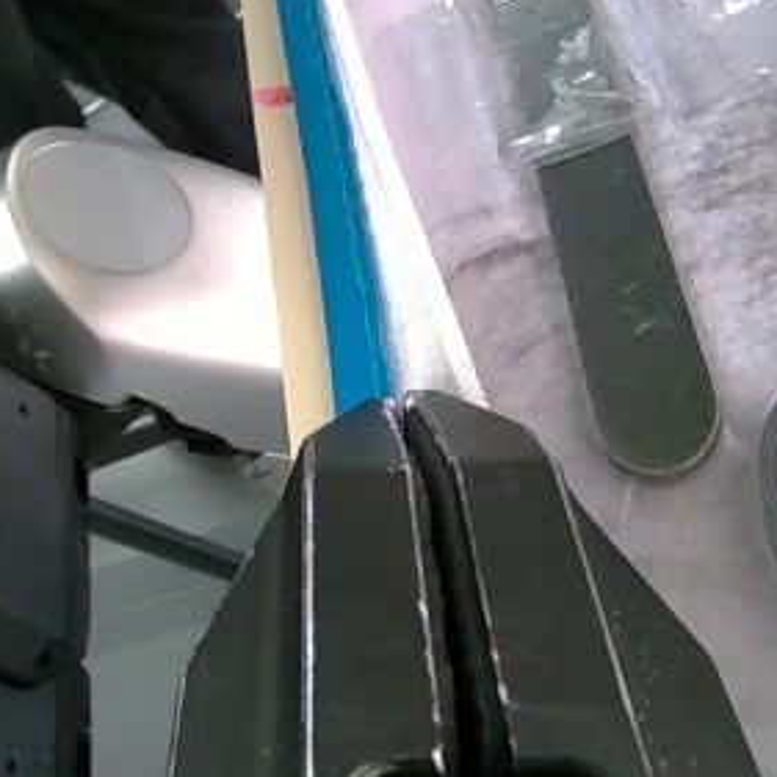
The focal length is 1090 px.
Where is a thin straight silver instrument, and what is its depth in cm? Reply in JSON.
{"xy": [651, 396], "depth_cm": 10.4}
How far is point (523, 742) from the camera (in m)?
0.058
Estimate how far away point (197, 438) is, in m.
0.374
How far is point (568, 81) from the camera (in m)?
0.117
